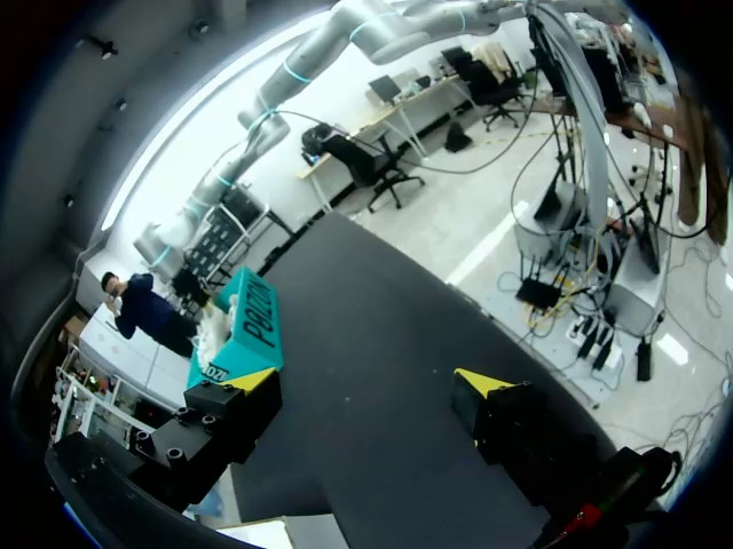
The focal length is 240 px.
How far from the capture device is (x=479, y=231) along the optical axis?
1.51 metres

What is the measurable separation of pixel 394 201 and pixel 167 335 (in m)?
2.67

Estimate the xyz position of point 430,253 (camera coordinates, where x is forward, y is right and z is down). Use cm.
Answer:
(168.3, 44.8, -19.5)

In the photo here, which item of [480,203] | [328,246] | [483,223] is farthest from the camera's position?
[480,203]

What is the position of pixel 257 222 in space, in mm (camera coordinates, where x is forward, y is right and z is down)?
(2539, -1273, -672)

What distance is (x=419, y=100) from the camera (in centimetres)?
297.0

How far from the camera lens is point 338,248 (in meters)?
0.78

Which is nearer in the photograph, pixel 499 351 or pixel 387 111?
pixel 499 351

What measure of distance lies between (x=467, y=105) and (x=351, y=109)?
2205mm

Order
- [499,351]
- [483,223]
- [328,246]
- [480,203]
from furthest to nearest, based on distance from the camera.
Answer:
[480,203] > [483,223] > [328,246] > [499,351]

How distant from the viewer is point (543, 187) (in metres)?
1.35

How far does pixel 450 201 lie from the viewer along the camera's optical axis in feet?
6.26

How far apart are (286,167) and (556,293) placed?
10.386 ft

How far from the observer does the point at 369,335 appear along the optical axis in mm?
467

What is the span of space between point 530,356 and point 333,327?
0.41 metres

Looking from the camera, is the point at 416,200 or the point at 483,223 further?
the point at 416,200

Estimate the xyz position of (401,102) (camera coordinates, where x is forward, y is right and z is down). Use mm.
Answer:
(2520, 447, -2337)

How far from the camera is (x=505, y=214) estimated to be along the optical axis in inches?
56.93

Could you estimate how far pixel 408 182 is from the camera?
102.08 inches

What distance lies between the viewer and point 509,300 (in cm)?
100.0

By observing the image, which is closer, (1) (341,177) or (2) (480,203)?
(2) (480,203)

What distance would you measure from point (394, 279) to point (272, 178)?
2.97m

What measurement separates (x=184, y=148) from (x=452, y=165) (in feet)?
10.99
